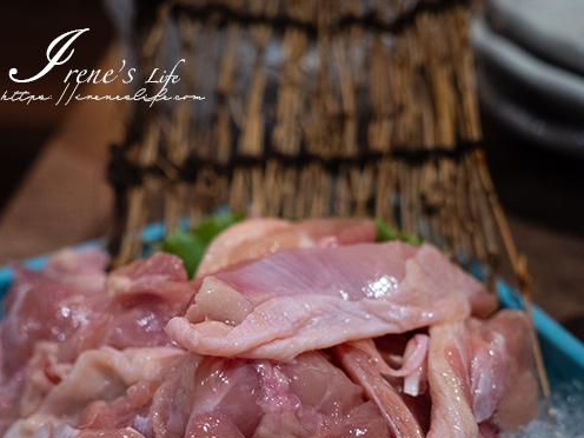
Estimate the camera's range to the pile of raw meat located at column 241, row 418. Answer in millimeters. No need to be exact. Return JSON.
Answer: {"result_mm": 242}
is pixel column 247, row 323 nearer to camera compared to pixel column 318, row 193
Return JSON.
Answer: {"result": true}
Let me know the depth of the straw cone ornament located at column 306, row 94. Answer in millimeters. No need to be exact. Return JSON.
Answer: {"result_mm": 416}
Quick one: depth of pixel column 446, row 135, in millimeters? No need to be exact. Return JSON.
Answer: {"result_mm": 370}
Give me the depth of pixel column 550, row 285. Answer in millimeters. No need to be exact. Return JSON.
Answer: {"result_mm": 426}
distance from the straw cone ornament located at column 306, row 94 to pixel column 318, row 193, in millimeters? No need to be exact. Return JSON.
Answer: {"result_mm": 59}
